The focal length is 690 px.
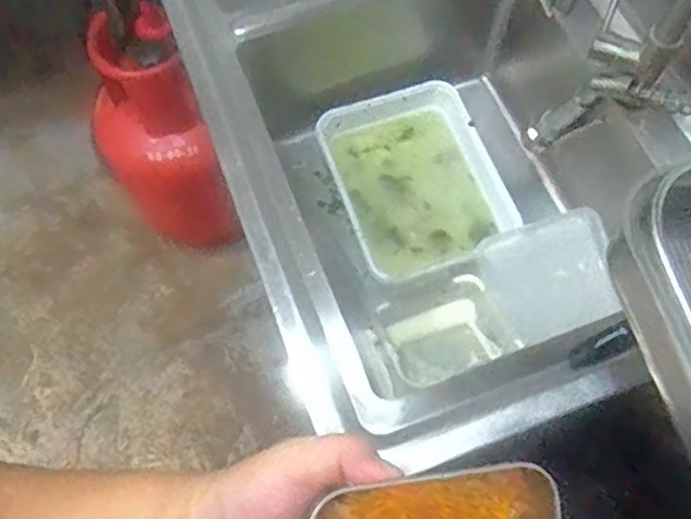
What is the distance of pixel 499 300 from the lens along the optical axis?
956mm

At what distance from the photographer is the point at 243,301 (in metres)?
1.50

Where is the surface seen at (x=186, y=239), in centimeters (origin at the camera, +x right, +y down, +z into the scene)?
(-35.9, -4.6, 156.1)

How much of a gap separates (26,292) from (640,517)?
4.313 ft

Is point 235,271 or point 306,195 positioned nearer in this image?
point 306,195

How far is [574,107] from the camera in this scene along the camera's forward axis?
89.1 centimetres

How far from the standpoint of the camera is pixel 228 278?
1.52 m

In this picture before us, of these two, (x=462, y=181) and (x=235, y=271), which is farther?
(x=235, y=271)

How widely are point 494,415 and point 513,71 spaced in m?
0.59

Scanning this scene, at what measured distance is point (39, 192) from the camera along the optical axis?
1665mm

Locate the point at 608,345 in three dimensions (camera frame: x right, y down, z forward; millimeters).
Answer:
(267, 87, 699)

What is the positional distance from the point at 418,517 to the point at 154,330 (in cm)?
122.9

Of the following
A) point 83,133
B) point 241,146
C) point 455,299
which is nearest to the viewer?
point 241,146

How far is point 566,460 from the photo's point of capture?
120.6 centimetres

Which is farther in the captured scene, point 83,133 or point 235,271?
point 83,133

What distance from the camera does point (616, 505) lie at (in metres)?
1.11

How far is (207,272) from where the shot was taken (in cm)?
153.3

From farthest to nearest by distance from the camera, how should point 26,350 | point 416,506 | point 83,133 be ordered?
point 83,133
point 26,350
point 416,506

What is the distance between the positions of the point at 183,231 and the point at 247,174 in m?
0.81

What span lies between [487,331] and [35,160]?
1264 millimetres

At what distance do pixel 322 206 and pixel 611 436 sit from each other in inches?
24.45

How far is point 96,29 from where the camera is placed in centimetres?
116.5

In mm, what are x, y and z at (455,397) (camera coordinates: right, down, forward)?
(111, 139, 693)
